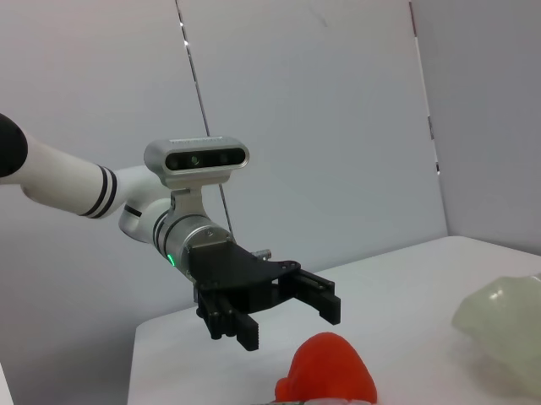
Q: Is the fruit plate at (x=504, y=324) nearer to the point the photo was taken from than the spot at pixel (x=356, y=299)? Yes or no?
A: Yes.
Q: Is the spot at pixel (x=514, y=369) nearer to the point the photo was taken from than the spot at pixel (x=363, y=336)? Yes or no?
A: Yes.
Q: Is the spot at pixel (x=382, y=64) nearer to the point the photo was taken from than the spot at pixel (x=143, y=377)? Yes or no?
A: No.
Q: From this vantage point, how far off is the spot at pixel (x=13, y=36)? No need to be exact.
A: Roughly 30 inches.
Q: What's the range from the camera to the spot at pixel (x=83, y=257)? No need to be exact.
A: Roughly 32 inches.
